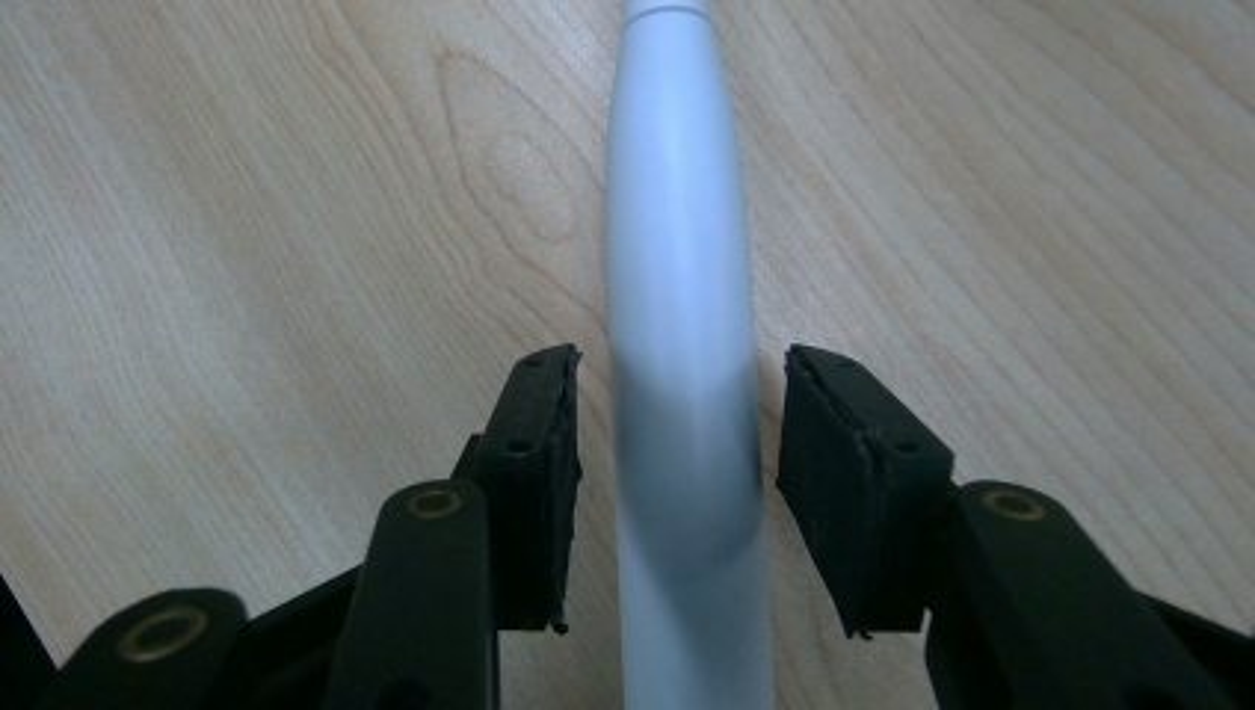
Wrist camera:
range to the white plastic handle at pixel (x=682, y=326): 4.2 inches
